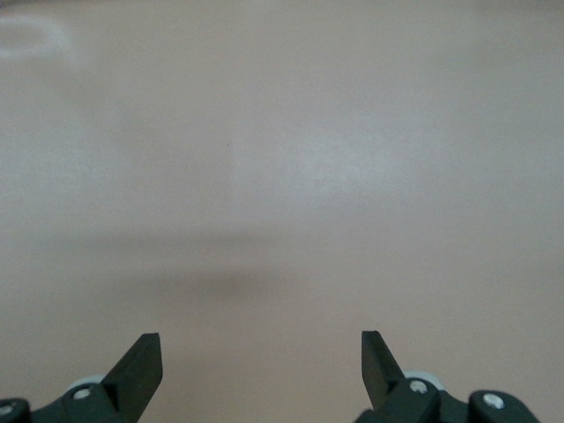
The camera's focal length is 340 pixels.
Input: What depth does the camera see the spot at [330, 88] at (cm)? A rough figure will do.
Output: 60
Input: I'm wondering how far the spot at [330, 88] is from the spot at [190, 175]. Report lengths in cm. A rough figure will do.
Output: 29
Input: Determine whether the spot at [85, 377] is located at a distance greater than 100cm from the camera. True or false?
Output: false
Input: Depth estimate for the spot at [228, 152], please. Report lengths in cm. A rough figure will do.
Output: 61
Input: Depth estimate for the spot at [54, 174], please. Report lengths in cm. A rough figure will do.
Output: 62
Input: Estimate how far from the lens the spot at [80, 49] is. Report lengths in cm. A rough figure will do.
Output: 60
Input: camera to the spot at [190, 175] distance pls
Report lengths in cm. A rough figure will do.
Output: 62
Input: Any idea how far the spot at [54, 174] is from the spot at [85, 377] (cm)? A rough figure will do.
Output: 38
